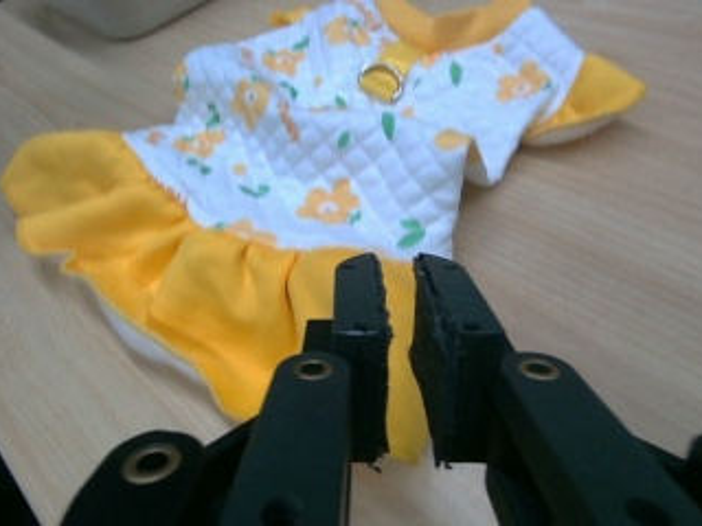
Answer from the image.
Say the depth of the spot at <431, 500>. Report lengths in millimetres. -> 149 mm
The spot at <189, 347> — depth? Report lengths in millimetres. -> 181 mm
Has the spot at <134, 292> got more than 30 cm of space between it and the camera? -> no
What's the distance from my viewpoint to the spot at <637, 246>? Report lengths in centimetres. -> 19.7 cm
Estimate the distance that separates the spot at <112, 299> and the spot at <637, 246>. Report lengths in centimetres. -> 21.7 cm
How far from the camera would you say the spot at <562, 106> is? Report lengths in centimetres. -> 22.9 cm
